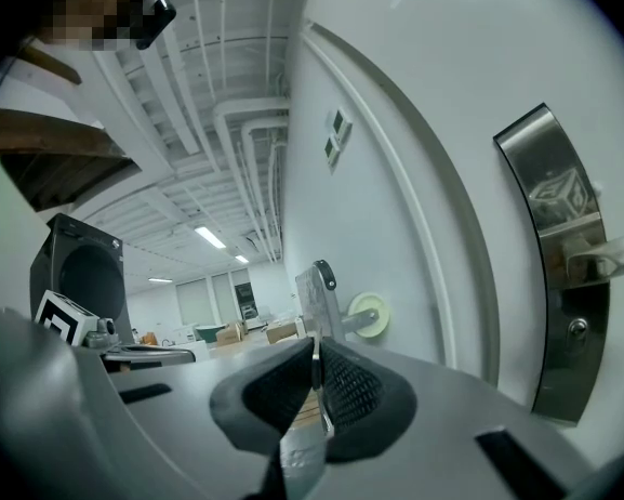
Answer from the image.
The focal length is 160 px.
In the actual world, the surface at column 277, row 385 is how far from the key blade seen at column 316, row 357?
0.04 m
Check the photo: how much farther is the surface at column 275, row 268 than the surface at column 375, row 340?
3.73 m
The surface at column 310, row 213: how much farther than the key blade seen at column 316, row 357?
0.90 m
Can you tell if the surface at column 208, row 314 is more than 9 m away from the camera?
No
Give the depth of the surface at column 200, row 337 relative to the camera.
4.23 m
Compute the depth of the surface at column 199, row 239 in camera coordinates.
2.71 m
